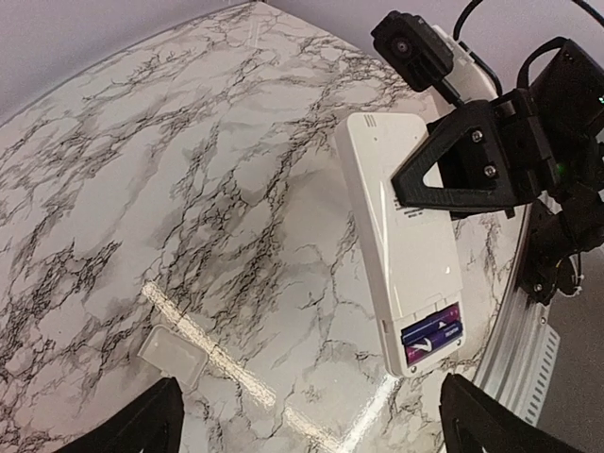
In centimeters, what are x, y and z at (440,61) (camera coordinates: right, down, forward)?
(8.2, -10.6, 16.7)

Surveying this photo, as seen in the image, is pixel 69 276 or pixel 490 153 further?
pixel 69 276

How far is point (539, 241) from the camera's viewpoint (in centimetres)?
39.1

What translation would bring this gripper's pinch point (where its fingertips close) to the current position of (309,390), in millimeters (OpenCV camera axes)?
(0, 87, 168)

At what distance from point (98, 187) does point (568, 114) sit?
0.45 m

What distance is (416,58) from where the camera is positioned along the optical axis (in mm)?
174

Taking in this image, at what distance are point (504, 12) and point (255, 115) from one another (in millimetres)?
462

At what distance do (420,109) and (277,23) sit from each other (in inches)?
13.38

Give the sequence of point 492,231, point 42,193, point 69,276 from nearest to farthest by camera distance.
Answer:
point 69,276, point 42,193, point 492,231

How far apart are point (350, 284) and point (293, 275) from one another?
5.9 cm

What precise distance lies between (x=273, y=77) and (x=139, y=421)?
0.48m

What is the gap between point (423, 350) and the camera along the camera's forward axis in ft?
0.49

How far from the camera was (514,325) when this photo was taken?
339 millimetres

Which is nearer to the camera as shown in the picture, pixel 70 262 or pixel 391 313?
pixel 391 313

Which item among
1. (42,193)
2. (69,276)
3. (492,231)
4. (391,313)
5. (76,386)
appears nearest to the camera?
(391,313)

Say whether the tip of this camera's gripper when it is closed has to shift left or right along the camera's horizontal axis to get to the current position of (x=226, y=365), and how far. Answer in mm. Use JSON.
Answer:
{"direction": "left", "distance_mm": 72}

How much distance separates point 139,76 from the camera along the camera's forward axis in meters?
0.40

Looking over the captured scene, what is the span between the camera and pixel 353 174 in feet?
0.48

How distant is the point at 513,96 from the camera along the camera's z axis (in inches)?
5.89

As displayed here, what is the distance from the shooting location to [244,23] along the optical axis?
533 millimetres

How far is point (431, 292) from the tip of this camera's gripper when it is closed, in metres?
0.09

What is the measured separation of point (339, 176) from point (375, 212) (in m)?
0.25

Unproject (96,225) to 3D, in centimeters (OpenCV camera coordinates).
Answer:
(-22.3, -0.9, 28.7)

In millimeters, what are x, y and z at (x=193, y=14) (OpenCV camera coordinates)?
(-235, -451, 524)

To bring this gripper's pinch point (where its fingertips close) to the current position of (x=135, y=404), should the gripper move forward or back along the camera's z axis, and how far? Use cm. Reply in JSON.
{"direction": "back", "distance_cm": 2.2}

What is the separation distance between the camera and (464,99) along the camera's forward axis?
182 mm
